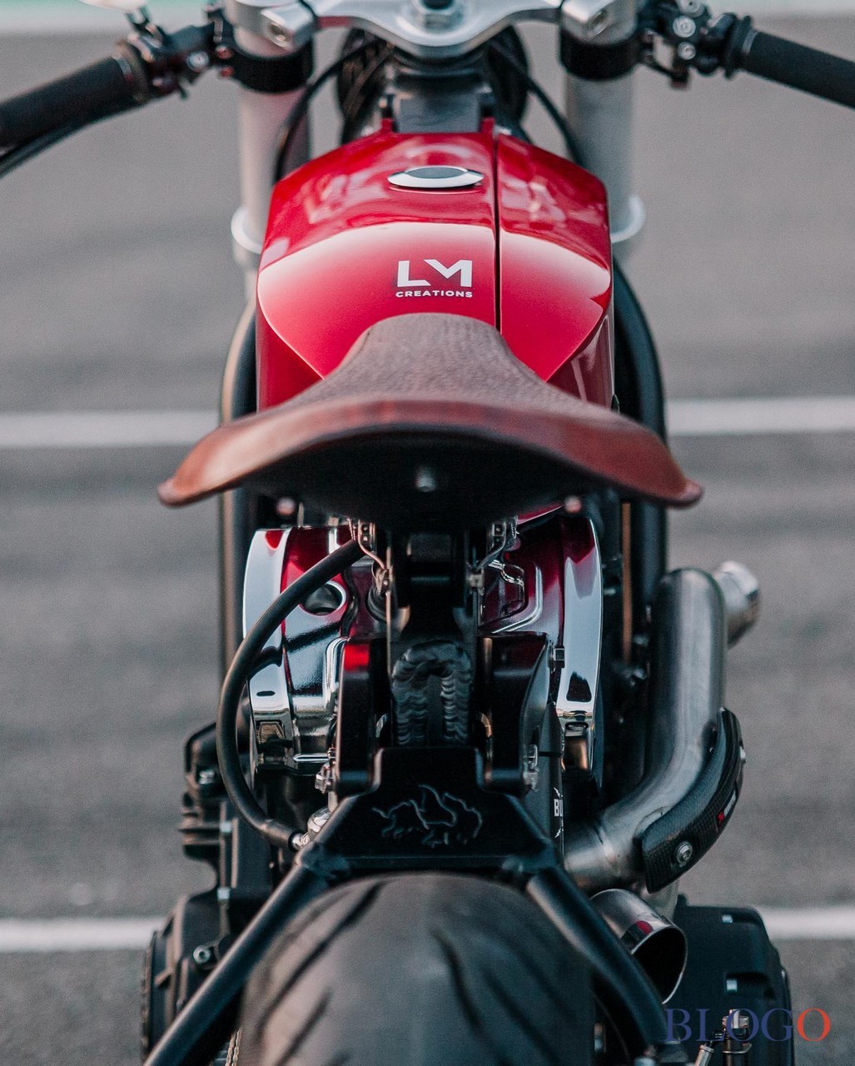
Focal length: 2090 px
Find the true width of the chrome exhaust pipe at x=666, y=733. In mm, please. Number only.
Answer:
47
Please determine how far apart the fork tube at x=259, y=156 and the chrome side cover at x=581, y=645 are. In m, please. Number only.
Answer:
0.558
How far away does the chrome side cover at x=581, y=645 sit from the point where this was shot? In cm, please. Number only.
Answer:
145.0
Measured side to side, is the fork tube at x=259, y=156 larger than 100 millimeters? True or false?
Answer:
False
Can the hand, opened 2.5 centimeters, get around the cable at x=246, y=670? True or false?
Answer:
True
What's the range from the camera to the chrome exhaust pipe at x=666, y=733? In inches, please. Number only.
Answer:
59.2
